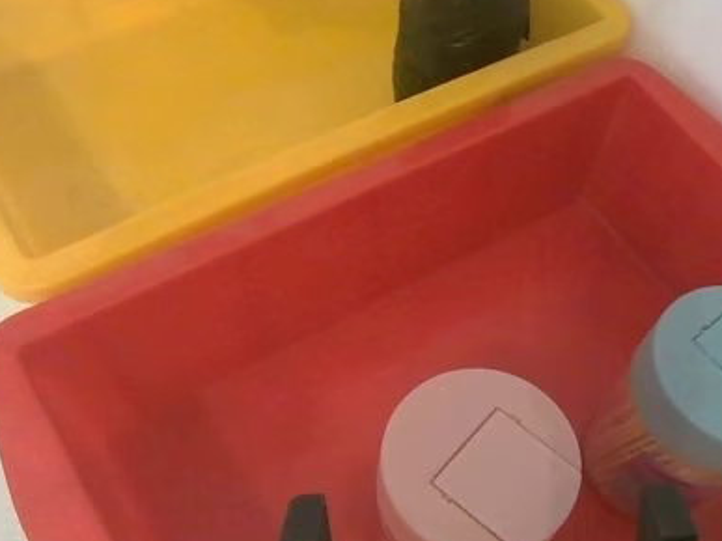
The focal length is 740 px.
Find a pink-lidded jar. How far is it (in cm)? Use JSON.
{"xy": [478, 472], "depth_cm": 17.4}
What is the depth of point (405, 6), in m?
0.259
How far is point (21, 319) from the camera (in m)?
0.194
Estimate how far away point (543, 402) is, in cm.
18.4
